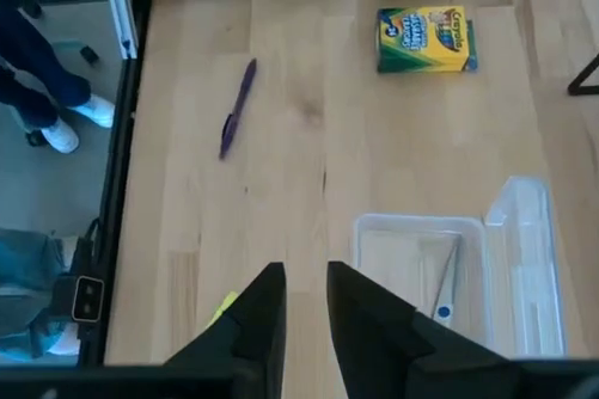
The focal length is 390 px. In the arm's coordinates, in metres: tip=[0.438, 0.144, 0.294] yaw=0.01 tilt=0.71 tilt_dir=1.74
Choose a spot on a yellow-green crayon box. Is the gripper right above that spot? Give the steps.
Yellow-green crayon box: at (425, 38)
Where the gripper would land: (319, 332)
Gap right in the image ≈ 0.135 m
Gap up in the image ≈ 0.325 m
Image right, in the arm's axes = (cos(yaw), sin(yaw)) = (cos(0.01), sin(0.01)) = (1.000, 0.010)
Image up, in the arm's axes = (-sin(yaw), cos(yaw)) = (-0.010, 1.000)
Move = gap right * image right + gap up * image up = 0.135 * (1.000, 0.010) + 0.325 * (-0.010, 1.000) = (0.132, 0.326) m
Target = tip + move = (0.438, 0.144) + (0.132, 0.326) = (0.570, 0.470) m
Distance to move = sqrt(0.132^2 + 0.326^2) = 0.352 m
Lined up (within 0.02 m)? 0.352 >= 0.02, so no
